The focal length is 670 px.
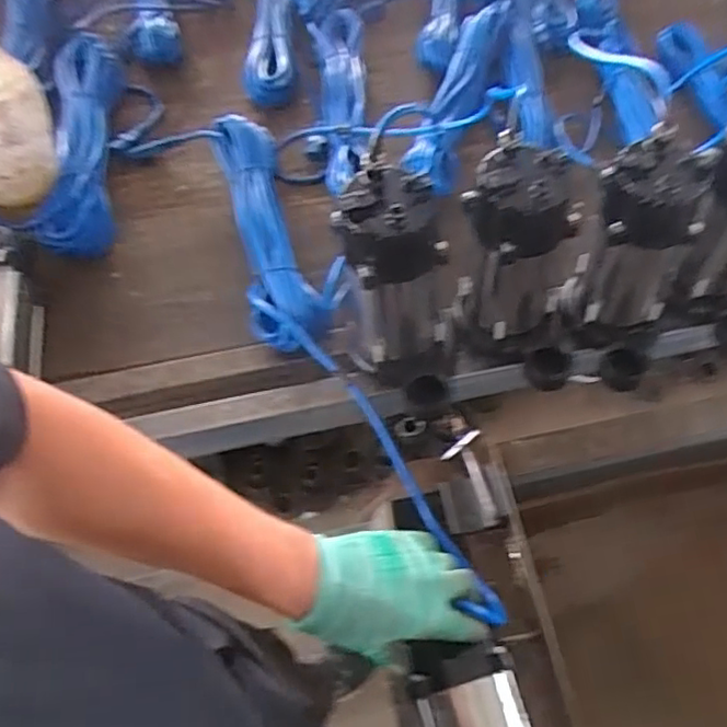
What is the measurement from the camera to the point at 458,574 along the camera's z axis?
0.528m

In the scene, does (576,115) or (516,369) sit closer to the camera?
(516,369)

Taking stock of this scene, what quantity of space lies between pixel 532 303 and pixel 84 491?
505 millimetres

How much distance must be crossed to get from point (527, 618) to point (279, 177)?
2.103 ft

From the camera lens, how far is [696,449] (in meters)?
0.750

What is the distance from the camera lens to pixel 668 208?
0.586 meters

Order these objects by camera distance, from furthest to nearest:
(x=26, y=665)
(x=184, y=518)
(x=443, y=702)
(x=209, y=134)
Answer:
(x=209, y=134) → (x=443, y=702) → (x=184, y=518) → (x=26, y=665)

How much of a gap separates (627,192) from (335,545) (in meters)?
0.410

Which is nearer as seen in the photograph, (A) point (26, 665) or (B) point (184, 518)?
(A) point (26, 665)

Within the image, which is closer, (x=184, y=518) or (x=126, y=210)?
(x=184, y=518)

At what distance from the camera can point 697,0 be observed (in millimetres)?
1026

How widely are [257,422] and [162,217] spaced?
1.065 ft

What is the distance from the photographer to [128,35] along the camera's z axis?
102.3 cm

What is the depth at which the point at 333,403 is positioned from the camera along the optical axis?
2.453 ft

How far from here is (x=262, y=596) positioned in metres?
0.485

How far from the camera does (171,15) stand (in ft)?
3.372

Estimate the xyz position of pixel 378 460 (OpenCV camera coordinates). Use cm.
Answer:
(3.9, 21.7, 146.3)

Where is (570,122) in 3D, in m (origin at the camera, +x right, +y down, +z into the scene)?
(0.291, -0.331, 0.922)

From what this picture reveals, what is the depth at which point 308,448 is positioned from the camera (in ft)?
4.827

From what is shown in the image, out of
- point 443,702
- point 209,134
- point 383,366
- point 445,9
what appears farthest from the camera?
point 445,9

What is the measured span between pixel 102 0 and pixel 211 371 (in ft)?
1.947

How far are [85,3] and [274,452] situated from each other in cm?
83.6

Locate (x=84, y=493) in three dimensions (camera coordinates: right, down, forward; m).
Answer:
(-0.175, 0.086, 0.456)
